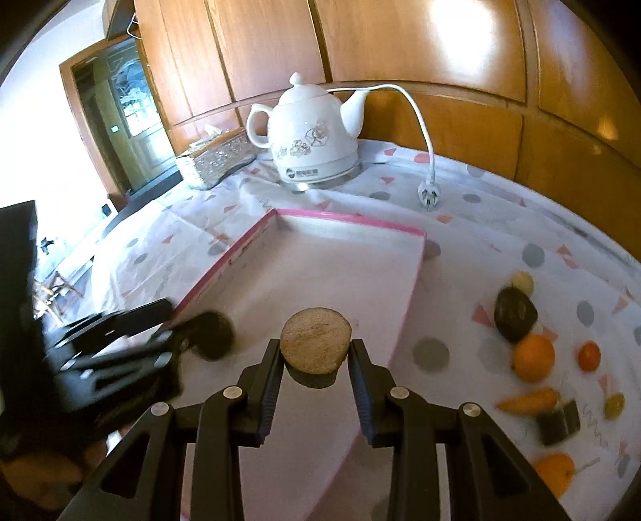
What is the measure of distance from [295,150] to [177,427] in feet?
1.216

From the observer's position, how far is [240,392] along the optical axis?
0.077 meters

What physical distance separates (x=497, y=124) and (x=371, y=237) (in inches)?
11.78

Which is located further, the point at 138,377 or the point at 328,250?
the point at 328,250

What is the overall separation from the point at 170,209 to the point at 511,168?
68.3 cm

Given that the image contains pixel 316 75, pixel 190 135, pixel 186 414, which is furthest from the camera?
pixel 190 135

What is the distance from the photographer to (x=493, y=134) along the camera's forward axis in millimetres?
263

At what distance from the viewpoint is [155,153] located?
2841 mm

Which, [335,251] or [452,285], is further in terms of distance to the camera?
[335,251]

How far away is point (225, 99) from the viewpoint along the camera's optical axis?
0.608m

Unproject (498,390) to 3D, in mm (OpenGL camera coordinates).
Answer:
(140, -85, -135)

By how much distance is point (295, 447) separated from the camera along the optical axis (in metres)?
0.139

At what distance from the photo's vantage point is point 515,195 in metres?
0.277

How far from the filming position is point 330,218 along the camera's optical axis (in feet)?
0.884

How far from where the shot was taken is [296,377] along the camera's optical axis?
0.352 feet

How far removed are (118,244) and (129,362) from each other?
52.0 centimetres

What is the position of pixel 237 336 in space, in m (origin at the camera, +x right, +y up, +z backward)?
(-0.070, -0.051, -0.210)
